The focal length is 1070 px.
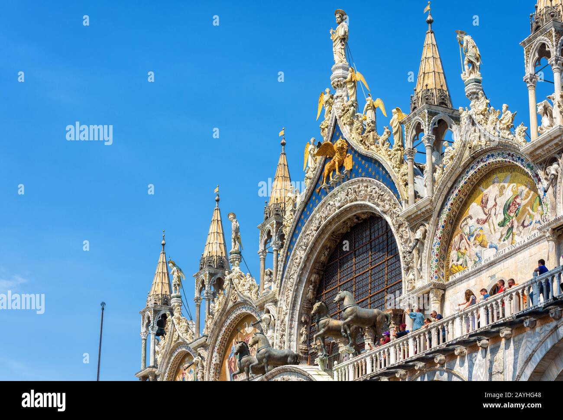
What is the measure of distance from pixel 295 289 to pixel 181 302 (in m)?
11.1

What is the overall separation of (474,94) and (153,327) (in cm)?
2349

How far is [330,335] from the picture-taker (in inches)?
1240

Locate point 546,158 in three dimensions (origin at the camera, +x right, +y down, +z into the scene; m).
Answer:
(6.68, -1.30, 26.91)

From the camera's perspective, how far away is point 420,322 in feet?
94.7

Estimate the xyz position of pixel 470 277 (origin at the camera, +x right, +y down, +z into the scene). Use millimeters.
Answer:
(5210, 1856, 29438)

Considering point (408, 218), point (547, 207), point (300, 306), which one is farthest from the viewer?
point (300, 306)

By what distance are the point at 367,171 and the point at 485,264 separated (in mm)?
7369

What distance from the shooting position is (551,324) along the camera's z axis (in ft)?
72.5

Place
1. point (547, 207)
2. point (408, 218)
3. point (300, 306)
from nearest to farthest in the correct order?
1. point (547, 207)
2. point (408, 218)
3. point (300, 306)

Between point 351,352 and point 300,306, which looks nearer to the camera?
point 351,352

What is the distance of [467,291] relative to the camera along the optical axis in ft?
96.6

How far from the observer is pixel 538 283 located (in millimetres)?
22594

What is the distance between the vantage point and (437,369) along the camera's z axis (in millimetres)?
25750

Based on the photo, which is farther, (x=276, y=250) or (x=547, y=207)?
(x=276, y=250)

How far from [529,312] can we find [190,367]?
25040 mm

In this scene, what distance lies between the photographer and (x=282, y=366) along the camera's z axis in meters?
33.3

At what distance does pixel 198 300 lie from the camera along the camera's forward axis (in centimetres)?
4550

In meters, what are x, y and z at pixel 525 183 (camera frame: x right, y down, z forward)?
(6.41, -0.70, 28.06)

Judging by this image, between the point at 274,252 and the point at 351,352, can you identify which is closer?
the point at 351,352

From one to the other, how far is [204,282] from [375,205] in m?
12.7

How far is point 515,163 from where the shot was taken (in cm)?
2828
